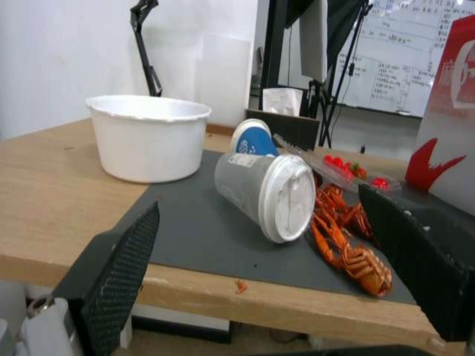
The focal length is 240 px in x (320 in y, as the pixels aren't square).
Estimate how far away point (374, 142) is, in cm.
280.7
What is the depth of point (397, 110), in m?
2.505
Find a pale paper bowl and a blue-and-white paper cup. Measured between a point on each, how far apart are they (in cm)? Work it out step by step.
Pale paper bowl: pixel (148, 135), depth ≈ 38.2 cm
Blue-and-white paper cup: pixel (252, 140), depth ≈ 44.9 cm
Gap in the image plane ≈ 17.0 cm
Depth gap = 44.9 - 38.2 = 6.7 cm
Total distance = sqrt(gap in the image plane^2 + depth gap^2) = sqrt(17.0^2 + 6.7^2) = 18.3 cm
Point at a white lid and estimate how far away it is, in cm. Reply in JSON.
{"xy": [267, 193], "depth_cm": 27.9}
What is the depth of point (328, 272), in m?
0.277
